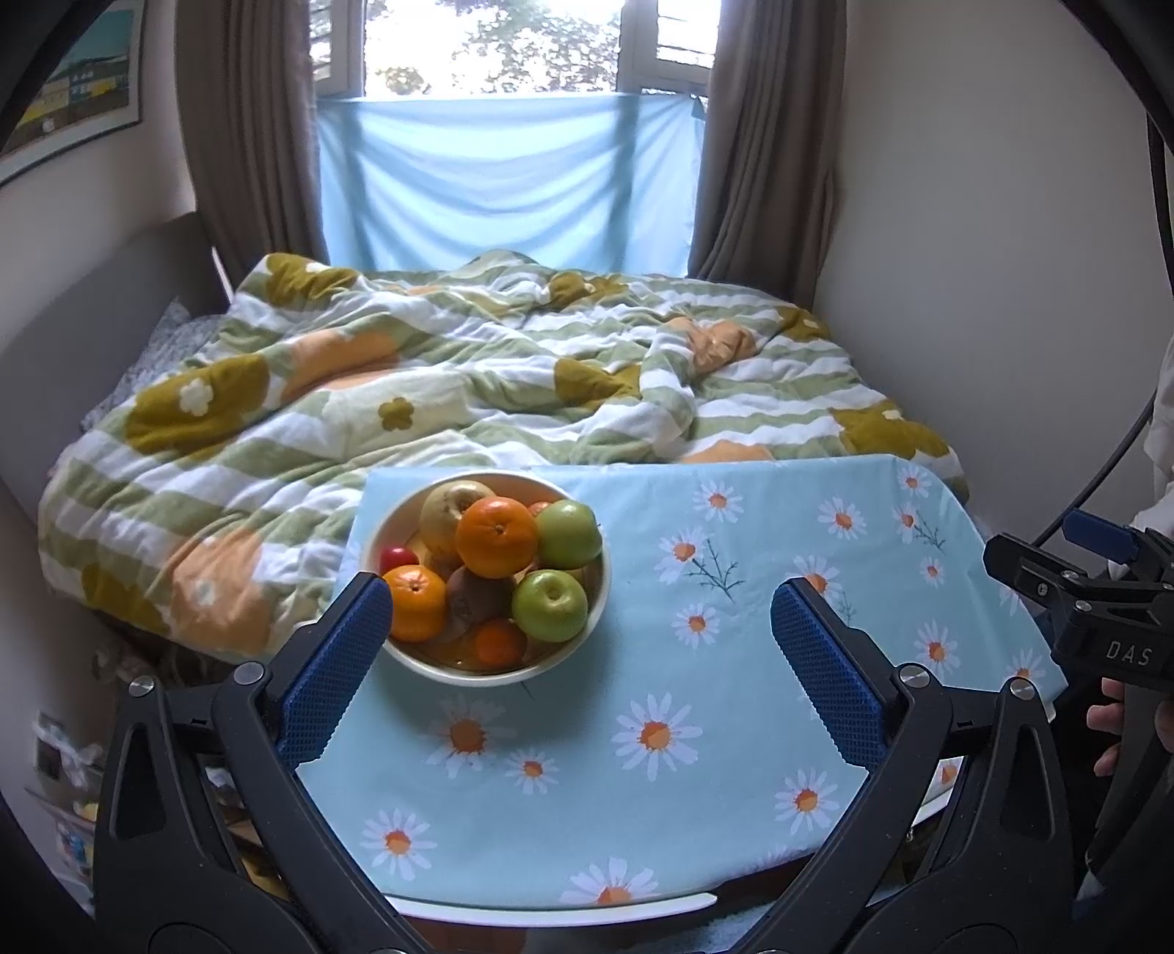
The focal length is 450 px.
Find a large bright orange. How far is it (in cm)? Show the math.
Position in the image: (495, 535)
Edge pixels: (454, 531), (537, 545)
Size in the image = √((537 - 454)² + (545 - 531)²) = 84 px
True size ≈ 5.8 cm
Distance = focal length × true size / size in the image = 450 × 5.8 / 84 = 31.1 cm
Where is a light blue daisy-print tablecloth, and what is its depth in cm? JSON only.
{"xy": [734, 733], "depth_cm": 27.2}
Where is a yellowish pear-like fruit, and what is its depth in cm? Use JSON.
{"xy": [448, 507], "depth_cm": 33.6}
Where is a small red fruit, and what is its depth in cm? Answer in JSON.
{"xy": [398, 558], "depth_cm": 33.6}
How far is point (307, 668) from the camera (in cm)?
6.7
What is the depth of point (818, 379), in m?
0.933
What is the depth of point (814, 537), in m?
0.412
